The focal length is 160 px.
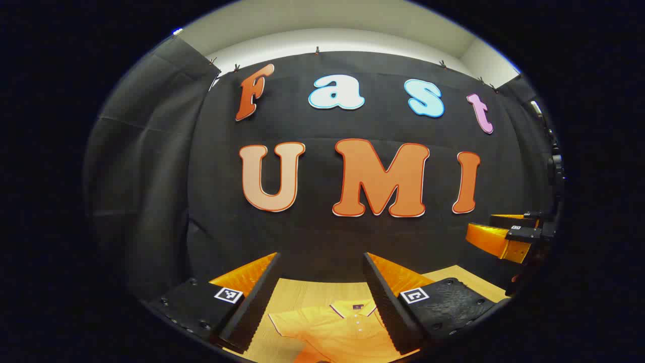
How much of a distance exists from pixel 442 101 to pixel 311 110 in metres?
0.644

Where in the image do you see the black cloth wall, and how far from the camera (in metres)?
[328, 237], 0.631 metres

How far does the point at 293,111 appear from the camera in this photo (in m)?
0.661

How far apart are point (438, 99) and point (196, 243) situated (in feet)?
4.645

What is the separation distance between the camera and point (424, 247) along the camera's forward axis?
53.1cm

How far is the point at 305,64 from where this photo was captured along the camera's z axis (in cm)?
67.7

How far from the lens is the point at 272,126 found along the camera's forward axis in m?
0.666

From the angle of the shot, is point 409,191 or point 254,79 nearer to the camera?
point 409,191

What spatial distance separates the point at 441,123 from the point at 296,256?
931 millimetres

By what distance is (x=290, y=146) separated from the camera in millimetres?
648

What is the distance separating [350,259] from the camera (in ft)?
2.054

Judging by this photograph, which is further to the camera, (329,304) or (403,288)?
(329,304)

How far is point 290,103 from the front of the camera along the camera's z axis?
665mm

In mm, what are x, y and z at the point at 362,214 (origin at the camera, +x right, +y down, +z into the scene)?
(158, 134, 603)

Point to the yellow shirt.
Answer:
(338,330)

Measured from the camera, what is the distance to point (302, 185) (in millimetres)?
640

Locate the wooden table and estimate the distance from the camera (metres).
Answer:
(303, 294), 0.541 metres

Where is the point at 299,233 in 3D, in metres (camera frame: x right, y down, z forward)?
(-0.096, 0.236, 0.644)

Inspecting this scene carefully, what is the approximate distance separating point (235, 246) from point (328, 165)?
2.013 feet
